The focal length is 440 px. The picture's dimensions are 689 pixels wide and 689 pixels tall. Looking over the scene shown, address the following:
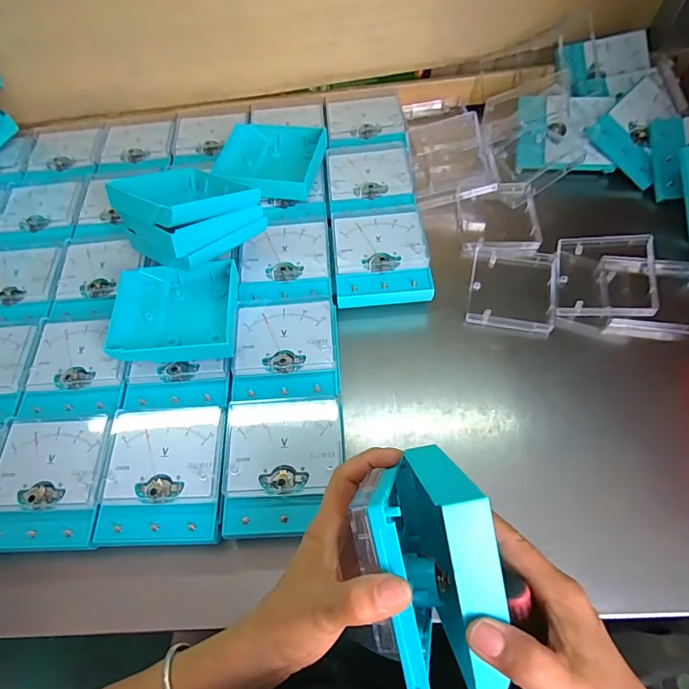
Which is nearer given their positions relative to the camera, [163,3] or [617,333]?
[617,333]

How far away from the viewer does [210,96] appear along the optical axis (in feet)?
2.150

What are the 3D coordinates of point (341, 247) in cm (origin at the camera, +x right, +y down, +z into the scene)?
(-0.5, -9.8, 48.8)

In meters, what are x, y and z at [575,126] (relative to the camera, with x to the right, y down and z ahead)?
(0.267, -0.246, 0.574)

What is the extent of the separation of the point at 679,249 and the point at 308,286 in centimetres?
41.0

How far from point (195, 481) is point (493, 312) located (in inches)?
13.30

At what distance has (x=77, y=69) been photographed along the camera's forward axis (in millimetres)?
626

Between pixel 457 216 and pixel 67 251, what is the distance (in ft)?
1.495

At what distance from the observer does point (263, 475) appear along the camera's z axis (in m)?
0.344

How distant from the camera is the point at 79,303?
460mm

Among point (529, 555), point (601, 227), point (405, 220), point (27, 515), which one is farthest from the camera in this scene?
point (601, 227)

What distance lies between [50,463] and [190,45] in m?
0.560

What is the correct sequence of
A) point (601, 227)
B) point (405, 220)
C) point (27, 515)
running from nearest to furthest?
point (27, 515) < point (405, 220) < point (601, 227)

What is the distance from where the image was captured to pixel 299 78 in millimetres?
663

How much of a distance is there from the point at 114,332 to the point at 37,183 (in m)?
0.329

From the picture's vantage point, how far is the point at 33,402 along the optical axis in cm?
39.3

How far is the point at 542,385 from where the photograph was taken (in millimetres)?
429

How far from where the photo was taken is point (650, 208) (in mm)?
562

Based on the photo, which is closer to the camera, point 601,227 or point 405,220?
point 405,220

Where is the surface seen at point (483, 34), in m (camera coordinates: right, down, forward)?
(0.177, -0.396, 0.650)

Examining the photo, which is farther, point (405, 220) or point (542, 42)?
point (542, 42)

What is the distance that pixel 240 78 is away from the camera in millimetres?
655

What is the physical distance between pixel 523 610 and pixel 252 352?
0.971ft
